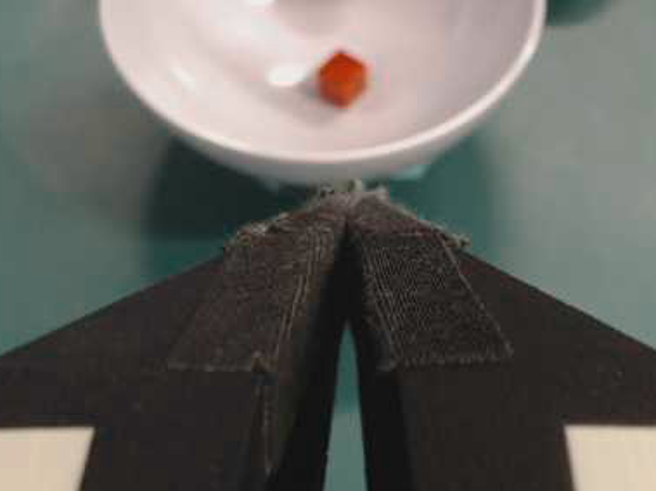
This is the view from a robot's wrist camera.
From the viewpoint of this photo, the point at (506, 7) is 9.1 inches away.
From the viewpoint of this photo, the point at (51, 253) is 9.5 inches away.
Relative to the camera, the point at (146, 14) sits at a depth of 9.2 inches.
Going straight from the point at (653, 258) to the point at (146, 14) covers 4.8 inches.
